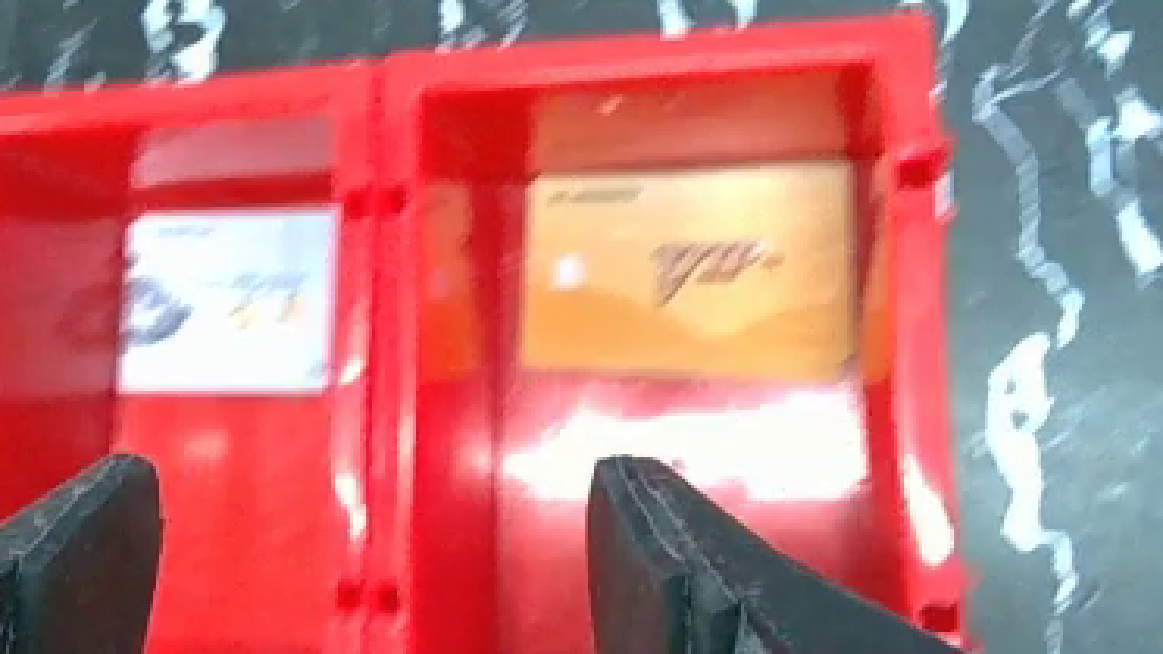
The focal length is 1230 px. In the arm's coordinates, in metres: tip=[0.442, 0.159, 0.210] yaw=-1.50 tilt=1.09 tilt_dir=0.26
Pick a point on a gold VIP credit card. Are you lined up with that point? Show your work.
Gold VIP credit card: pixel (661, 273)
Where the gripper would land if it went straight down: (630, 519)
Gap right in the image ≈ 0.012 m
Gap up in the image ≈ 0.065 m
Image right, in the arm's axes = (cos(yaw), sin(yaw)) = (cos(-1.50), sin(-1.50)) = (0.071, -0.997)
Image up, in the arm's axes = (-sin(yaw), cos(yaw)) = (0.997, 0.071)
Move = gap right * image right + gap up * image up = 0.012 * (0.071, -0.997) + 0.065 * (0.997, 0.071) = (0.066, -0.007) m
New position = tip + move = (0.442, 0.159) + (0.066, -0.007) = (0.508, 0.152) m
Length of the move = sqrt(0.066^2 + (-0.007)^2) = 0.066 m
Lined up (within 0.02 m)? 0.066 >= 0.02, so no
